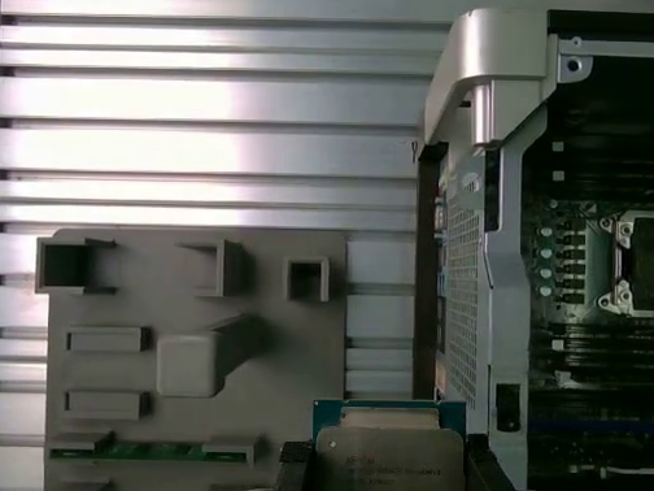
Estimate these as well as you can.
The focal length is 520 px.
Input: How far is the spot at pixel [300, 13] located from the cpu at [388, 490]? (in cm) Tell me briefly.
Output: Straight line: 35.6 cm.
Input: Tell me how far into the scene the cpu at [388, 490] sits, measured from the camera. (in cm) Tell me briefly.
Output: The cpu at [388, 490] sits about 14.4 cm away.
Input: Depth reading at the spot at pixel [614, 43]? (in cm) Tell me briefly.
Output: I'd say 21.2 cm.
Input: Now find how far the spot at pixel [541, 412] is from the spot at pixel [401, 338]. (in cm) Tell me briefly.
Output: Best guess: 11.0 cm.
